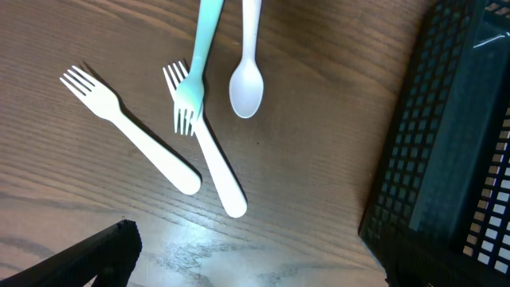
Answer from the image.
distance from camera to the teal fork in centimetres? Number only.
24.1

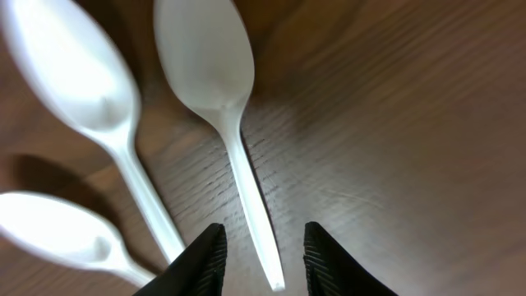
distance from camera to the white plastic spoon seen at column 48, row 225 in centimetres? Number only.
13.3

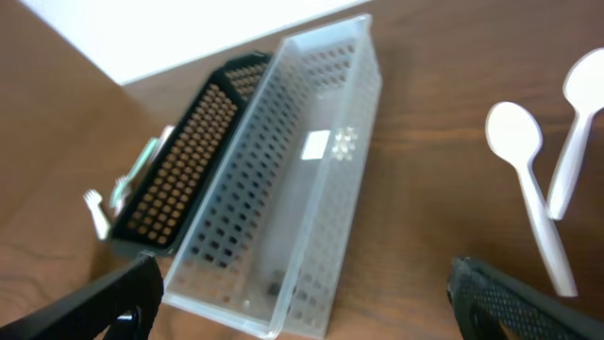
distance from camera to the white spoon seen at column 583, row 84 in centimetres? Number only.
27.1

